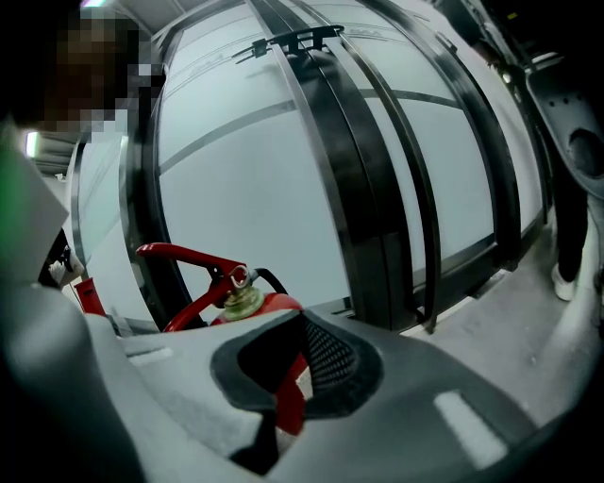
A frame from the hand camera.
1. Distance of the surface at column 192, row 183 from the lens in cm?
39.0 cm
2. depth of the surface at column 358, row 302
(Unit: cm)
33.2 cm
3. camera to the surface at column 237, row 288 longer than camera to the surface at column 270, row 173?
no
4. distance the surface at column 237, row 288 and the surface at column 192, row 183
(Unit: cm)
46.7 cm
5. Give the depth of the surface at column 335, row 361 relative to the camera. (Unit: cm)
6.6 cm
6. Estimate how far from the lens the surface at column 274, row 228 is. (Unit: cm)
39.9 cm
7. Please report the distance between the lens and the surface at column 253, row 308. (Unit: cm)
13.0 cm
